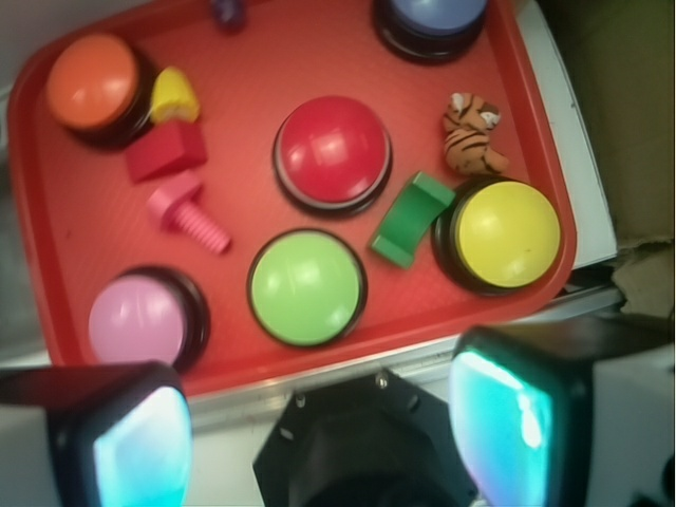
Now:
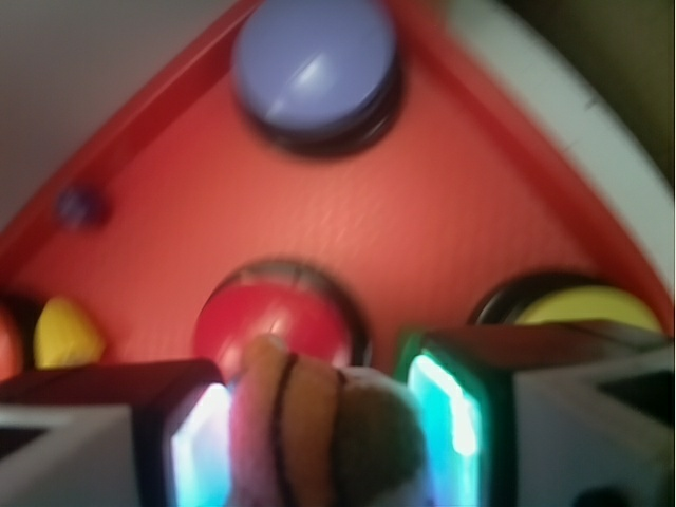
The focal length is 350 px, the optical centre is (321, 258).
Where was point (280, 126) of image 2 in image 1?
[397, 19]
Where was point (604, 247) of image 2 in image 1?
[547, 182]
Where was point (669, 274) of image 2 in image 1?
[579, 224]
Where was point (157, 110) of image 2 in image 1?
out of view
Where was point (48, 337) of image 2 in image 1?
[165, 87]
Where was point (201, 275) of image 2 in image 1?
[293, 96]
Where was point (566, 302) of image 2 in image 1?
[516, 188]
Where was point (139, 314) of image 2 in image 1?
[235, 105]
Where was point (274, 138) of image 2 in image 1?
[382, 30]
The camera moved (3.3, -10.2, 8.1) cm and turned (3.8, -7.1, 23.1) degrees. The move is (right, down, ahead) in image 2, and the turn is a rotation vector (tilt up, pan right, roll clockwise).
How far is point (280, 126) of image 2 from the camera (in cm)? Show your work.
In image 1: (397, 19)
Lens distortion: too large to triangulate
Depth by eye ≈ 15.4 cm
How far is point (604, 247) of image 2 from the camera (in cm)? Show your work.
In image 1: (547, 182)
Lens distortion: too large to triangulate
Depth by eye ≈ 15.1 cm
